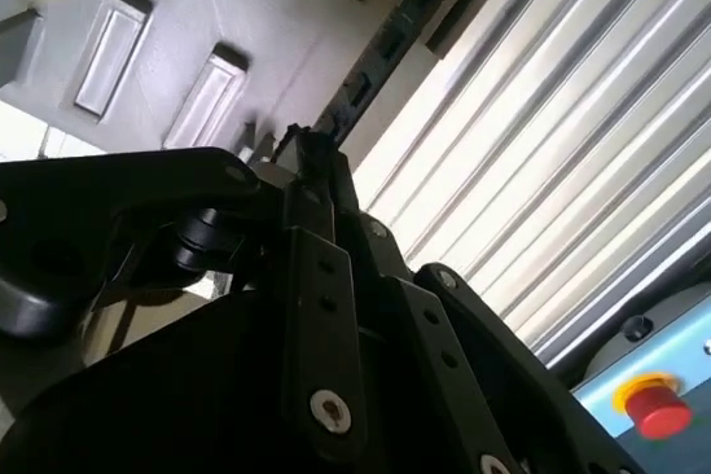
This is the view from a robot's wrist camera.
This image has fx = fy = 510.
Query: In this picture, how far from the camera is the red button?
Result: ~10.8 inches
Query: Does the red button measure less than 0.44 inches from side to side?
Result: no
